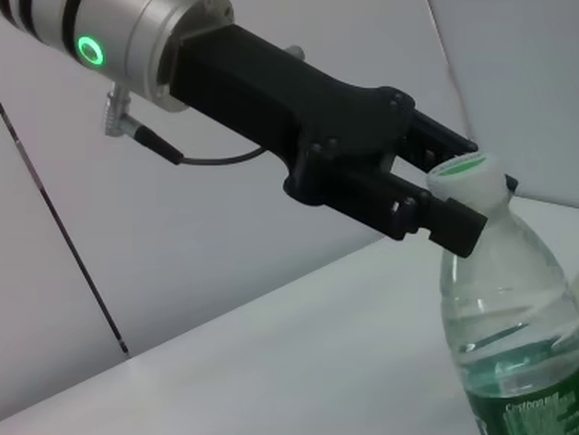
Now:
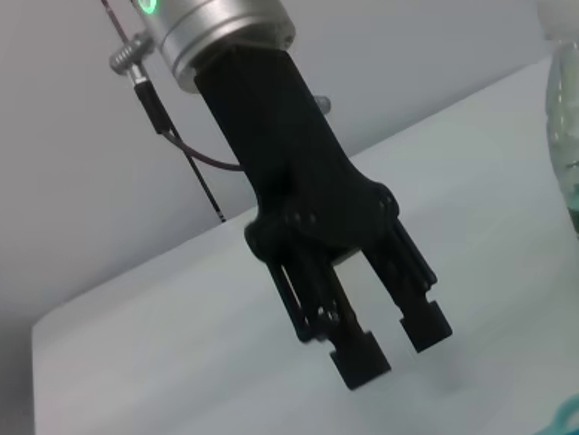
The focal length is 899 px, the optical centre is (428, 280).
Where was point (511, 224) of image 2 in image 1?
[419, 380]
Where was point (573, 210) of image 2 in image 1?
[470, 392]
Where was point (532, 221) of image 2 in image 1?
[440, 378]
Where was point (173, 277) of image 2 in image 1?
[62, 422]
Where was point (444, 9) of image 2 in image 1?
hidden
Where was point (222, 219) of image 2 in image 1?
[125, 355]
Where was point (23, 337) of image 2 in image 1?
out of view
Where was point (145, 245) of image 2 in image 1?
[37, 383]
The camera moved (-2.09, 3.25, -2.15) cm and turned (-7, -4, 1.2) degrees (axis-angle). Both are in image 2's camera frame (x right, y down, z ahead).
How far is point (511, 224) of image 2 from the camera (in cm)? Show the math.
In image 1: (419, 380)
Lens distortion: small
Without the rotation = (419, 380) rotated by (7, 4, -1.2) degrees = (483, 269)
Disparity in y = 269 − 224 = 45 px
Pixels from centre = 269 − 280 = -11 px
Depth = (focal length × move down − pixels from centre × move ahead) / disparity = (899 × 3.25 − (-11) × (-2.15)) / 45 = (2921.75 − 23.65) / 45 = 2898.1 / 45 = 64.4 cm
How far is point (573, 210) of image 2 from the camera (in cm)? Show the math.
In image 1: (470, 392)
Lens distortion: small
Without the rotation = (470, 392) rotated by (7, 4, -1.2) degrees = (534, 280)
Disparity in y = 280 − 210 = 70 px
Pixels from centre = 280 − 280 = 0 px
Depth = (focal length × move down − pixels from centre × move ahead) / disparity = (899 × 3.25 − 0 × (-2.15)) / 70 = (2921.75 − 0) / 70 = 2921.75 / 70 = 41.7 cm
